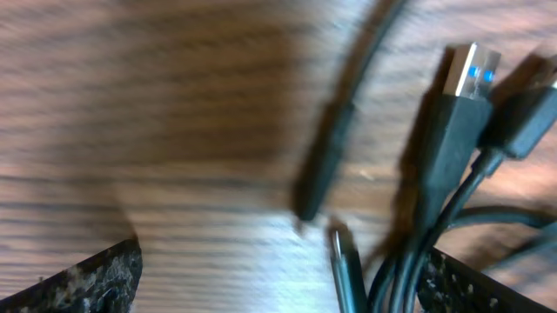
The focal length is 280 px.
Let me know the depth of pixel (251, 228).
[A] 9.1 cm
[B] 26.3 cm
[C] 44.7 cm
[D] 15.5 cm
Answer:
A
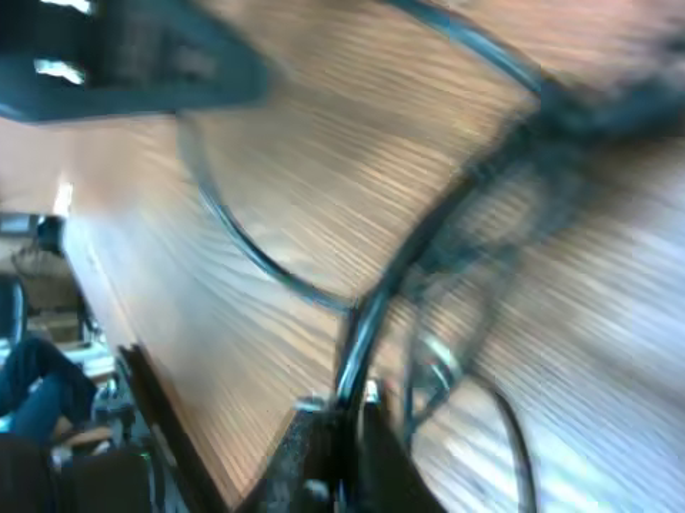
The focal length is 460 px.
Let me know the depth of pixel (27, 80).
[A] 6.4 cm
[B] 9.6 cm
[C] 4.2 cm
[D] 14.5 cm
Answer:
D
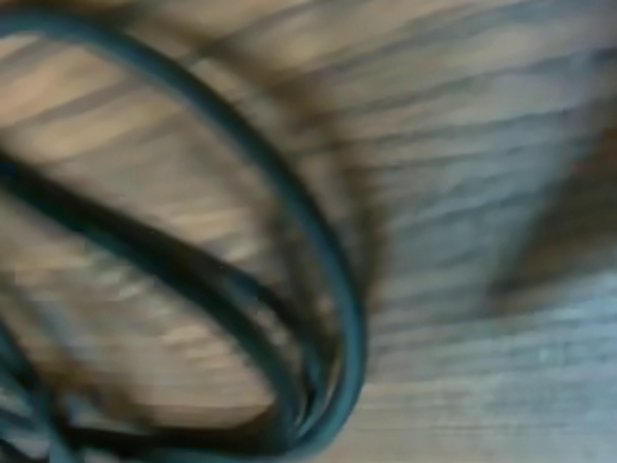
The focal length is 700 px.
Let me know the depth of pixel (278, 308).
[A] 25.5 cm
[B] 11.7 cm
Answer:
B
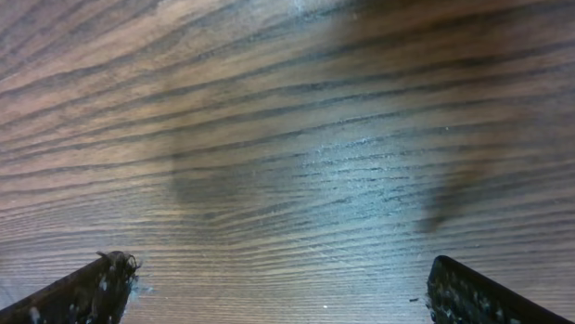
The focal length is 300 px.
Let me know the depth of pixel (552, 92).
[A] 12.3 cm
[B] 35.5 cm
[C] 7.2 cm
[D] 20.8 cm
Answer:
C
